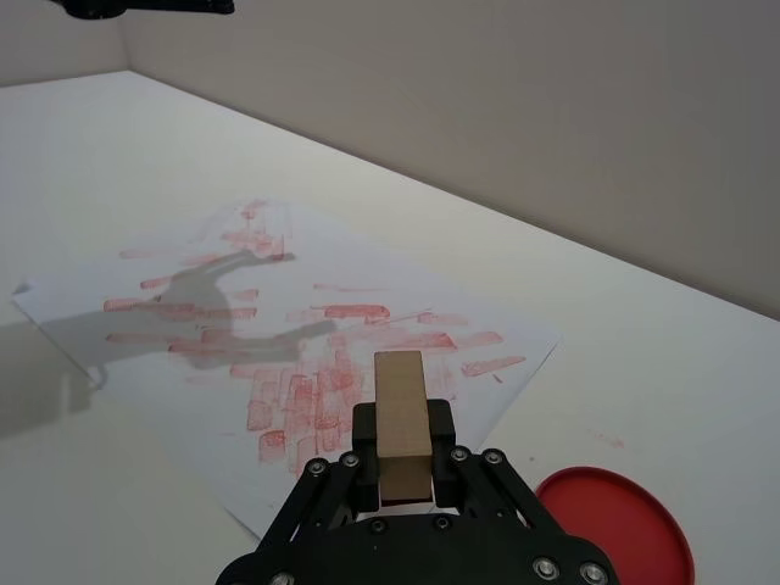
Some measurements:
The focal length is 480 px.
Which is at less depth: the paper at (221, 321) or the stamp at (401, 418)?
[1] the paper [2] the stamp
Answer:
[2] the stamp
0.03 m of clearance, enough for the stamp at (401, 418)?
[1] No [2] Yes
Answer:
[2] Yes
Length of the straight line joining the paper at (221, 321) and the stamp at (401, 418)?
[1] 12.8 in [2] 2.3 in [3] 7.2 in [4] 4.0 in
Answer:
[3] 7.2 in
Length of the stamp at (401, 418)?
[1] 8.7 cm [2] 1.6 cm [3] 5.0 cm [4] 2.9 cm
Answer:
[3] 5.0 cm
